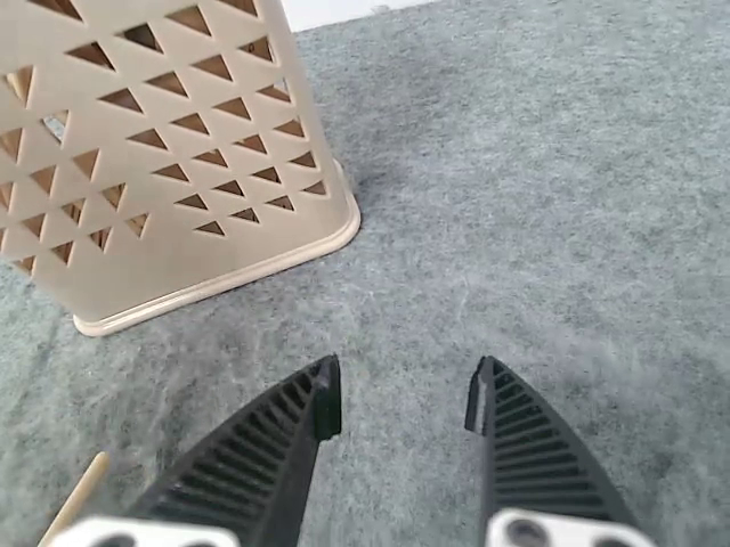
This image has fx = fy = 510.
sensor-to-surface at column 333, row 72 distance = 13.8 inches
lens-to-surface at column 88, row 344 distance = 9.6 inches
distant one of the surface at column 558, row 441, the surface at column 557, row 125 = the surface at column 557, row 125
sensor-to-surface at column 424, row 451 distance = 6.9 inches
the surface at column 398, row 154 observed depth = 11.0 inches
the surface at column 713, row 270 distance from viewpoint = 7.6 inches
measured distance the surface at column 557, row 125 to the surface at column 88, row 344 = 10.0 inches
